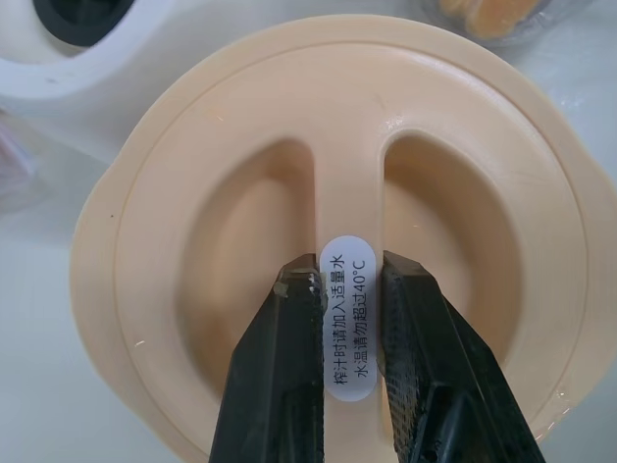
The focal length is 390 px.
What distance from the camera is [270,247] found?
0.375ft

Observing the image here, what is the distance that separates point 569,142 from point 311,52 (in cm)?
7.0

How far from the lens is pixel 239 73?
3.96 inches

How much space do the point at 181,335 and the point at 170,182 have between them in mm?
41

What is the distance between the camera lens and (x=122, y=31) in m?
0.120

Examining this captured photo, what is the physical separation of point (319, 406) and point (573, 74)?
270 mm

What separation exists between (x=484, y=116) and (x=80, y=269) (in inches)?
4.37

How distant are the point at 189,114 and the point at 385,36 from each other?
5.4 cm

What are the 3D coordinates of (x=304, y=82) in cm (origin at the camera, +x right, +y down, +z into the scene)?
(-0.1, -3.8, 10.0)

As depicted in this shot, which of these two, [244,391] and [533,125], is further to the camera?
[533,125]

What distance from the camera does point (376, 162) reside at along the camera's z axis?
0.321ft

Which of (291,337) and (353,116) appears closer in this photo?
(291,337)

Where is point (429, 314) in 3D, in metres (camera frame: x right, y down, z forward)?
(0.022, 0.015, 0.072)

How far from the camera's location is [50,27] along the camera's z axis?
13.8cm

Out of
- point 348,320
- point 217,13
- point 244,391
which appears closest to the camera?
point 244,391

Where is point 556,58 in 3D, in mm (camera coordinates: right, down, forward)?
(154, -108, 239)

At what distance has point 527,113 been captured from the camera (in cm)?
9.9

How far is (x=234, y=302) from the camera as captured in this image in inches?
4.58

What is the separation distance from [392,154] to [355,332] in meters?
0.048

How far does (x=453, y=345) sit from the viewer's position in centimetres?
6.6

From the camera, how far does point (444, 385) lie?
6.1cm

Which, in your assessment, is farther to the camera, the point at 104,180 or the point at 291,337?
the point at 104,180

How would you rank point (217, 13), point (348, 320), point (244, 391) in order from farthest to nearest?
point (217, 13), point (348, 320), point (244, 391)
